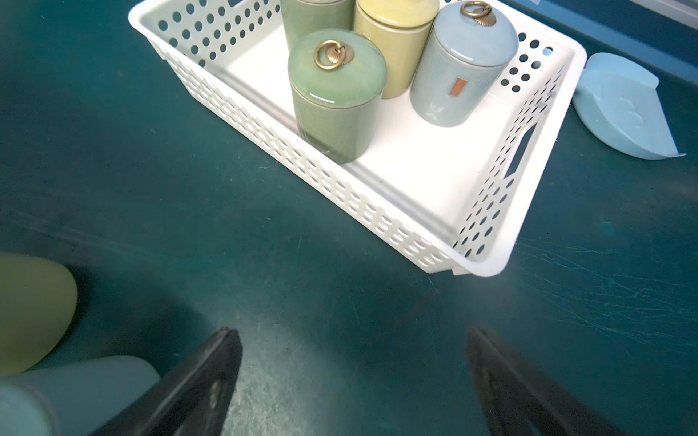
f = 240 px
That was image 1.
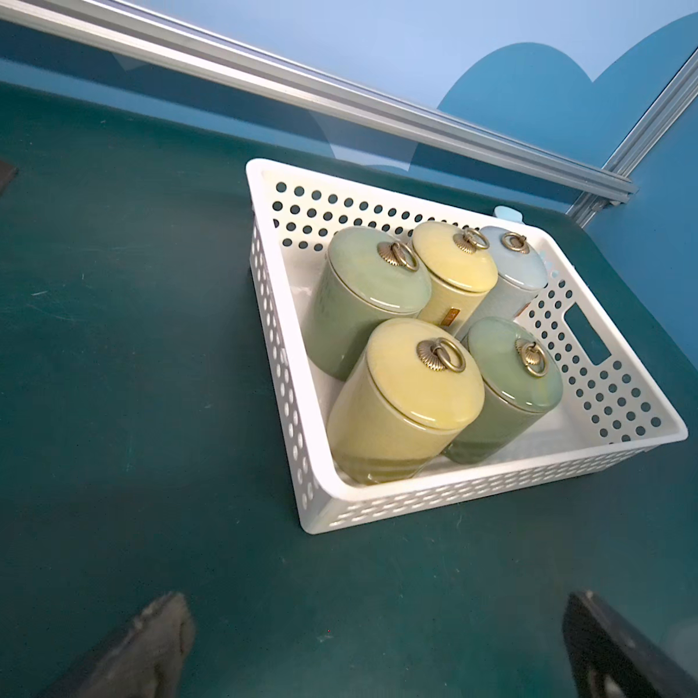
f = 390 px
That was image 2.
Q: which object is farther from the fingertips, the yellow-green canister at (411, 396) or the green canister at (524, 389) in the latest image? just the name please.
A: the green canister
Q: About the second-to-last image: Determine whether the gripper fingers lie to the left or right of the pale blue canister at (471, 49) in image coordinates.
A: left
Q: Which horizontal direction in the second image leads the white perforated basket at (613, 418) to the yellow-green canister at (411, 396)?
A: left
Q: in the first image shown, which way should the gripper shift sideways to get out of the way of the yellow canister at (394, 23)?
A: left
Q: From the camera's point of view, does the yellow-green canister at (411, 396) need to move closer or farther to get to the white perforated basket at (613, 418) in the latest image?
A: farther
